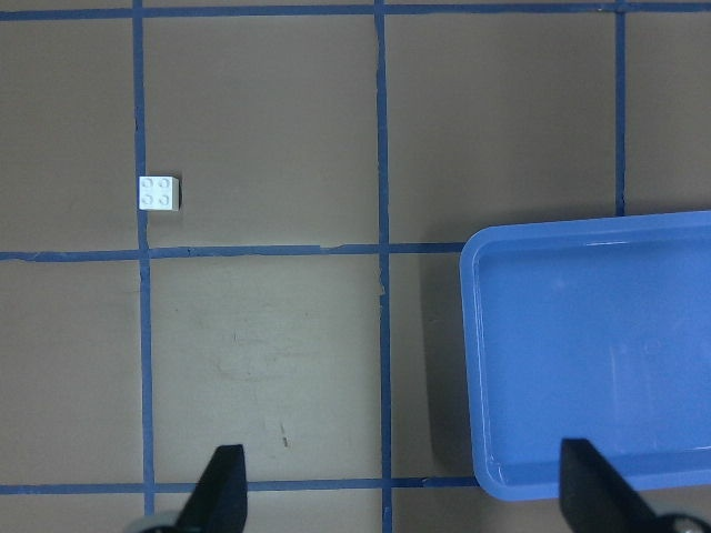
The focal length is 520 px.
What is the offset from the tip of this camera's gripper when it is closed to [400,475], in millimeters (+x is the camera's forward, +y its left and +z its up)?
(367, -31, -155)

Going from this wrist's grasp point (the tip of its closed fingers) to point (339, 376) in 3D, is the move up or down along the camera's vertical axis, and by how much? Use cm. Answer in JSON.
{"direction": "down", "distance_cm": 5.3}

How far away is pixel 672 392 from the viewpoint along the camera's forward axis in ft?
1.726

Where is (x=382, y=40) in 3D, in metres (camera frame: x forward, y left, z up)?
(0.518, -0.024, 0.230)

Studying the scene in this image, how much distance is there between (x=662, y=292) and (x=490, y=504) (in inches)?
10.99

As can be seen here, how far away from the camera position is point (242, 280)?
522 mm

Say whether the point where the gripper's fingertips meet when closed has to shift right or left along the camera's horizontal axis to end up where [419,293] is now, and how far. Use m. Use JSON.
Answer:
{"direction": "right", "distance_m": 0.050}

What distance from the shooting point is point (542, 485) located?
497 millimetres

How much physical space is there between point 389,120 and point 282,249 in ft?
0.555

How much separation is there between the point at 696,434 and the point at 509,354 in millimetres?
211

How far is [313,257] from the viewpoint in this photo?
522 millimetres

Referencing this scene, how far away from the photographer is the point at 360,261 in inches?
20.58

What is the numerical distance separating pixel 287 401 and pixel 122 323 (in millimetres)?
184

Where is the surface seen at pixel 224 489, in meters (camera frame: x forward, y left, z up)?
(0.125, 0.032, -0.054)

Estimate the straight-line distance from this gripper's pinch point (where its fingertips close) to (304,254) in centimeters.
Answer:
37.5

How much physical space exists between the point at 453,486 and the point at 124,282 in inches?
15.50

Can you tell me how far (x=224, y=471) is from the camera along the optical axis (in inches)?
5.08

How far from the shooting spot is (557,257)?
0.522 meters

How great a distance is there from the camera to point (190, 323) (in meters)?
0.522

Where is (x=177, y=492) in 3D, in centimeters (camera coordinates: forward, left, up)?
(52.5, 18.5, -22.9)

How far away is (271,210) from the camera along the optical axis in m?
0.521

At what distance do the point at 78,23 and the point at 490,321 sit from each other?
1.677ft
